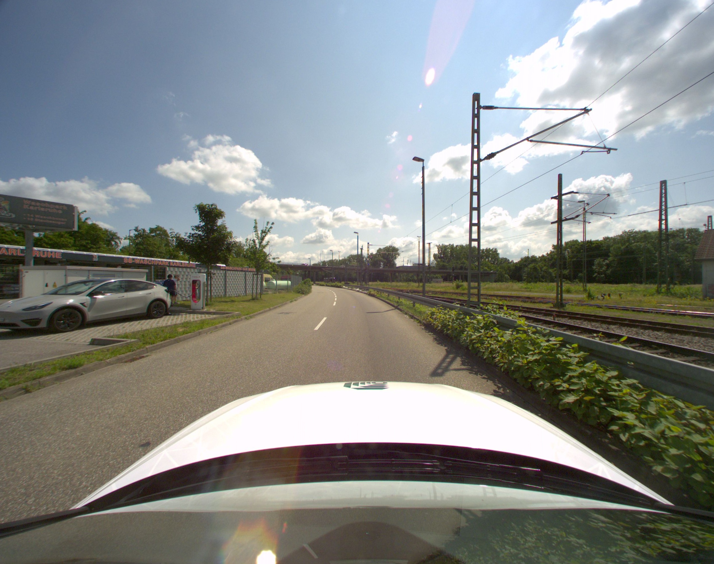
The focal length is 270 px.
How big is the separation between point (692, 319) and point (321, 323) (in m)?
16.3

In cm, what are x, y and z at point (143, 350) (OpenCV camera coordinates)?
(-499, 157, 610)

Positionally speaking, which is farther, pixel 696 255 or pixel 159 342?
pixel 696 255

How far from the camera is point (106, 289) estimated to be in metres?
9.56

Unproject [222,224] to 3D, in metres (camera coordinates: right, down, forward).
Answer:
(-6.99, -2.75, 13.40)

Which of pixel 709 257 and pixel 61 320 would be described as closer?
pixel 61 320

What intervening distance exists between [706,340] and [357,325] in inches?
407

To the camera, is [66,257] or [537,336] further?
[66,257]

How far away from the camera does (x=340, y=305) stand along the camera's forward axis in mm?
16991

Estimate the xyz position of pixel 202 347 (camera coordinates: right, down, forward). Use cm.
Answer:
(-385, 161, 643)

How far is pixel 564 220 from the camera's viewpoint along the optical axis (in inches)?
677

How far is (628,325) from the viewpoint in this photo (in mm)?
10177

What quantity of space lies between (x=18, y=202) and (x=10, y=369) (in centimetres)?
1335

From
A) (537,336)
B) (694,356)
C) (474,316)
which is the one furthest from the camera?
(694,356)

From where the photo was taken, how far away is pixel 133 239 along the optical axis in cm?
5767

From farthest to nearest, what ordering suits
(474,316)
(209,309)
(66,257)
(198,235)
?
1. (66,257)
2. (198,235)
3. (209,309)
4. (474,316)

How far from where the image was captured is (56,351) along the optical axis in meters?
5.86

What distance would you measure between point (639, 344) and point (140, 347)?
41.7ft

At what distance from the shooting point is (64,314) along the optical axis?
7927mm

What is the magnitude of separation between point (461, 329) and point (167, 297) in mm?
11921

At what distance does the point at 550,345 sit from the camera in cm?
329

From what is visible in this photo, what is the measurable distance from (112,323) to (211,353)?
6.72 metres

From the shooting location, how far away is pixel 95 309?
875cm
